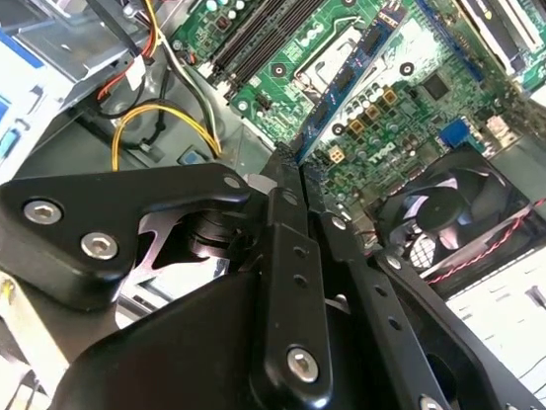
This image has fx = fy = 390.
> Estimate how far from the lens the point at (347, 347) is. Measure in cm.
8.1cm, roughly.
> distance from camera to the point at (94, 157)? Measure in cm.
It's about 35.6cm away.
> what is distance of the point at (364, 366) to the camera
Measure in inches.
Looks like 3.1in.
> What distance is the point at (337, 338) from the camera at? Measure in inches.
3.3in or so.
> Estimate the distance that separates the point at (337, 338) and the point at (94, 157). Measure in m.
roughly 0.335m
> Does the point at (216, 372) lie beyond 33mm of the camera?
yes
